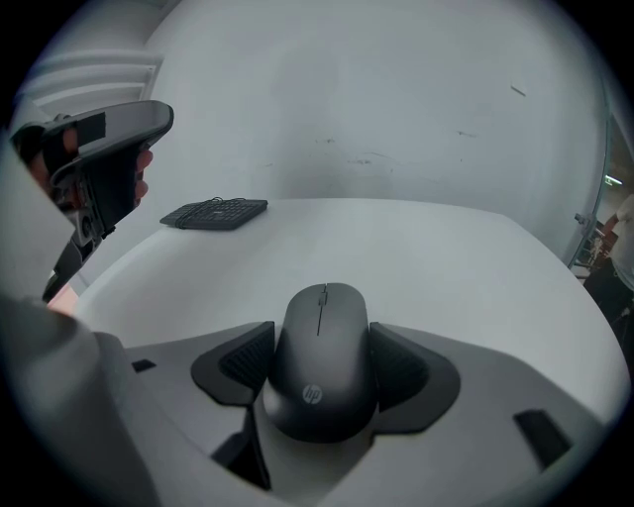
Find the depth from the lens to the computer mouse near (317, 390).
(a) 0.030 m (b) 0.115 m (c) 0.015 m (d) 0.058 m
d
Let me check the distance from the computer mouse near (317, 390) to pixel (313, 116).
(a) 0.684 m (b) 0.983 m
a
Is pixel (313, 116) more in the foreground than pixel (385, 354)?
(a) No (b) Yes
a
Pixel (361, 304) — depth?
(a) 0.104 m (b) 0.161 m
a
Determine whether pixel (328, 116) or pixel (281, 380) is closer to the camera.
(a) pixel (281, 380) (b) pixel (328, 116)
a
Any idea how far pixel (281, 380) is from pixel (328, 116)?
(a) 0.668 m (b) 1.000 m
a
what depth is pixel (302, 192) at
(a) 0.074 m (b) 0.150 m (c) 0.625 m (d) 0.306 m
c
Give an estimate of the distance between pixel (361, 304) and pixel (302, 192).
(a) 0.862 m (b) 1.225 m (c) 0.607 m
c
